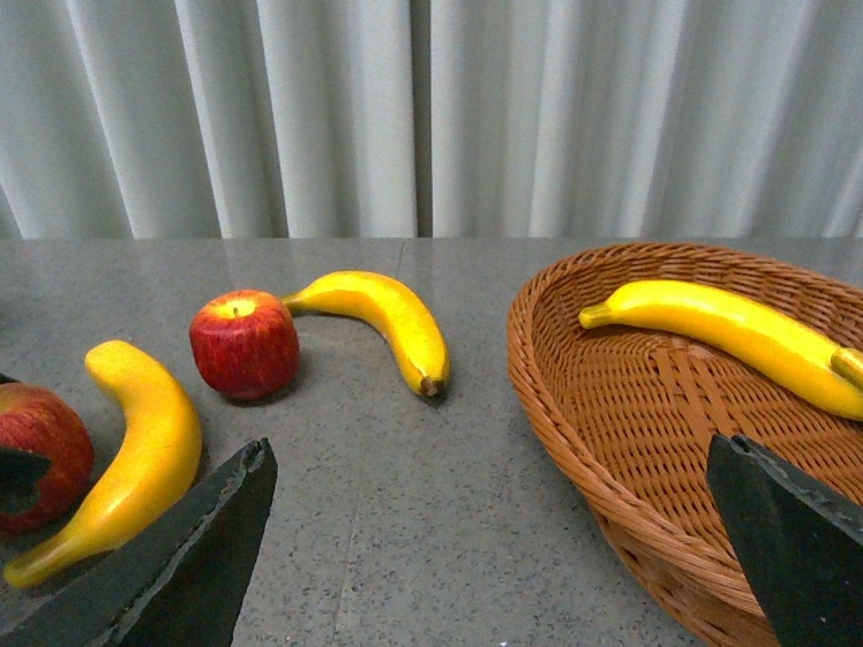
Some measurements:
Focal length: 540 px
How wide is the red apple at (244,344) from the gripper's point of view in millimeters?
66 millimetres
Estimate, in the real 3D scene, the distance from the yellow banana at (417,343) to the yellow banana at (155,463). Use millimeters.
172 millimetres
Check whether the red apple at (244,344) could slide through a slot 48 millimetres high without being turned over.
No
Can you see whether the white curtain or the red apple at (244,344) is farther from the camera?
The white curtain
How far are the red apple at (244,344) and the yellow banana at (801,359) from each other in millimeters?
350 millimetres
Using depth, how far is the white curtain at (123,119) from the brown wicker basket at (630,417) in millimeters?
596 millimetres
